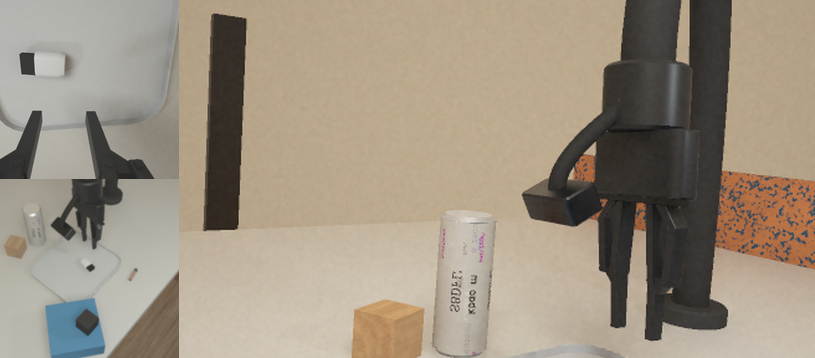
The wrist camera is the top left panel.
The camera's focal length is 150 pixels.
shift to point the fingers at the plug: 0.8 in to the left and 1.2 in up
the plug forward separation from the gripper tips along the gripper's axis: 1.7 in
